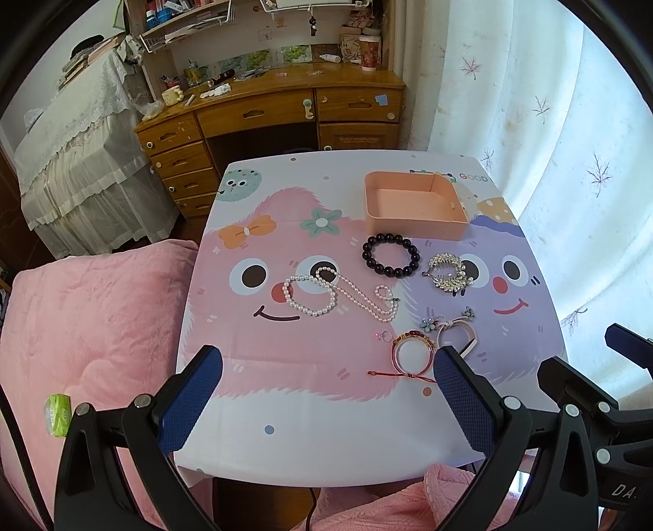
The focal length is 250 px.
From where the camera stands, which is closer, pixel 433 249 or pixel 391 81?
pixel 433 249

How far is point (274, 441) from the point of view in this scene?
10.77 inches

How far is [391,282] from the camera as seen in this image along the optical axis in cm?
37.7

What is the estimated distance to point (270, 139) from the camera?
1.224m

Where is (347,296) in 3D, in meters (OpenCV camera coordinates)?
(0.034, 0.029, 0.370)

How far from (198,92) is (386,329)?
1.274m

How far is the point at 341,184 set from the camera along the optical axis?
49.9 centimetres

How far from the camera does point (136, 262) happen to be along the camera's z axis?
1.932 ft

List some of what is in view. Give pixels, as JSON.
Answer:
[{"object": "small pink ring", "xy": [385, 336]}, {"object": "pink blanket", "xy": [90, 327]}, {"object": "pale watch band", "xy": [457, 333]}, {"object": "pearl necklace", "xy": [357, 307]}, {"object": "white curtain", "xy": [551, 163]}, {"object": "red cord bracelet", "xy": [412, 353]}]

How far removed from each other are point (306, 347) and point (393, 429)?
0.164 meters

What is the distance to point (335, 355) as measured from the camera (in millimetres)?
329

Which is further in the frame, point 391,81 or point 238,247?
point 391,81

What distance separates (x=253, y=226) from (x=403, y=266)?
0.916ft

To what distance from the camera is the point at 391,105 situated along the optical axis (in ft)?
2.593

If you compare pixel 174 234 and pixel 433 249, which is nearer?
pixel 433 249

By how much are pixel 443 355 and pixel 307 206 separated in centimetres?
41.5

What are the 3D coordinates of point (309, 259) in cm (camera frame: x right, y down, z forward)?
(-2.5, -2.9, 40.8)

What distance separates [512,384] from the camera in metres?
0.277
